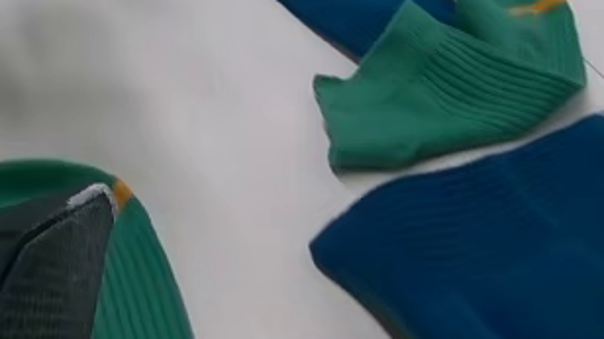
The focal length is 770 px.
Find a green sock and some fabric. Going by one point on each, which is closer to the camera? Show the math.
Green sock: pixel (438, 87), depth: about 31.9 cm
Fabric: pixel (506, 263), depth: about 25.3 cm
Comparison: 25.3 < 31.9
Answer: fabric
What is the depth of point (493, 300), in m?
0.238
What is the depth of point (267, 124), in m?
0.311
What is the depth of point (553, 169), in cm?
29.6
